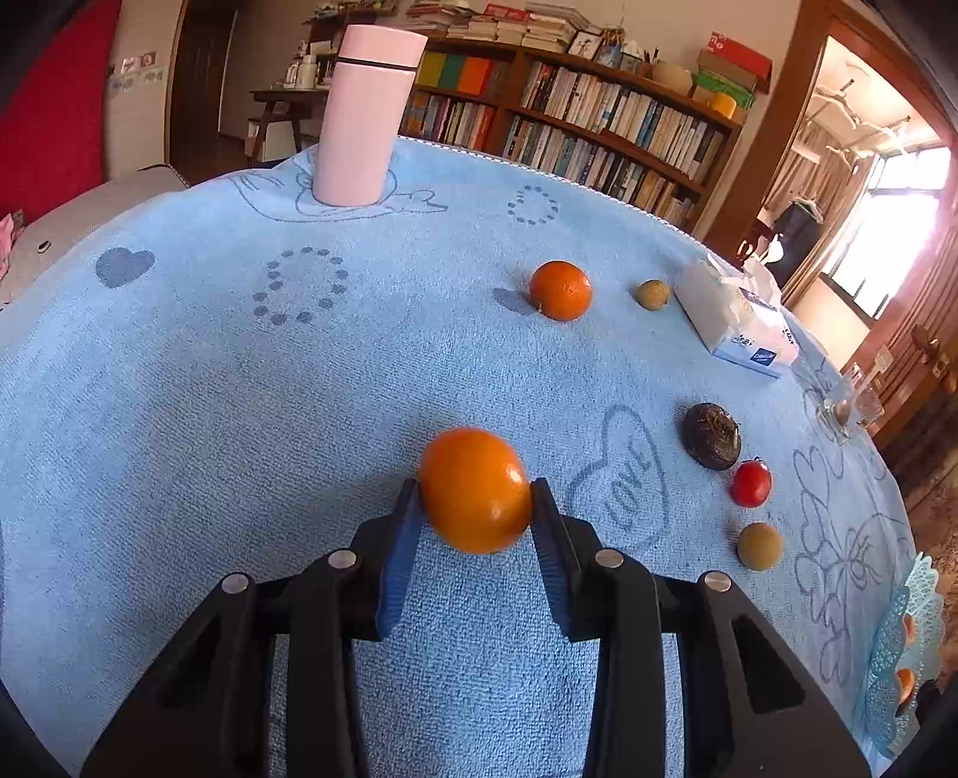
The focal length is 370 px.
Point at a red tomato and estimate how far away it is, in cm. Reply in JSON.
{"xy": [749, 485], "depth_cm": 15.9}
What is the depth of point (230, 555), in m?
0.090
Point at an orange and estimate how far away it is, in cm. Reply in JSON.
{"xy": [475, 489], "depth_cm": 10.4}
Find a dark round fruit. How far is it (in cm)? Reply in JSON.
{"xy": [712, 435], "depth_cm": 17.0}
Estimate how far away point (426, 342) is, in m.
0.174
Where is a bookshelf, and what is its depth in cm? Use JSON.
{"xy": [570, 121], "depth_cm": 101.7}
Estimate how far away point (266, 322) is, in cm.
14.7
